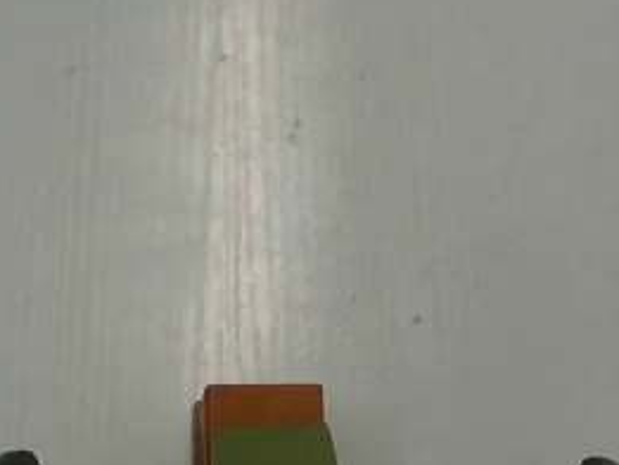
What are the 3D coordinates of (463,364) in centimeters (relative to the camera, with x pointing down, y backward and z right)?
(4.5, -31.4, 5.3)

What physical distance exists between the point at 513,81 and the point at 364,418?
133 mm

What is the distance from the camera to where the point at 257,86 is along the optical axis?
32.8cm

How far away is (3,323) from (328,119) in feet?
0.419

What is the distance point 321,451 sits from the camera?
222 mm

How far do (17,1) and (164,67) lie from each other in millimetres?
53

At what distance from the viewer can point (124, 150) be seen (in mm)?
317

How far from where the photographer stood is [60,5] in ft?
1.070

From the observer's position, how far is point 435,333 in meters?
0.315

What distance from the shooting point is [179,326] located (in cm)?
30.5

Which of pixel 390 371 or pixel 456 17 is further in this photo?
pixel 456 17

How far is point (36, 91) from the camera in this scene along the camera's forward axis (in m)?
0.318

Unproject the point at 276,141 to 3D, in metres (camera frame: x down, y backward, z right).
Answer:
(-0.030, -0.324, -0.011)

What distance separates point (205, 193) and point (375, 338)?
7.5cm

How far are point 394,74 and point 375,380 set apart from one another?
0.108 metres

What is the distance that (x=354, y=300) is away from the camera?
0.314 meters

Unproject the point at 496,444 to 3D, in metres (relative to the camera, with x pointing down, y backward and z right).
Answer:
(0.072, -0.309, 0.064)

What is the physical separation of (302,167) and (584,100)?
10.7cm

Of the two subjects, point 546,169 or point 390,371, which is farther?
point 546,169

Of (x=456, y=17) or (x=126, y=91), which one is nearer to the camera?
(x=126, y=91)

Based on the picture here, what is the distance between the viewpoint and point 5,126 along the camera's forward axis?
314 mm

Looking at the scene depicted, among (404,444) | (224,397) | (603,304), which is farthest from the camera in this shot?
(603,304)

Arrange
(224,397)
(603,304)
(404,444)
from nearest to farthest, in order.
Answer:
(224,397) → (404,444) → (603,304)
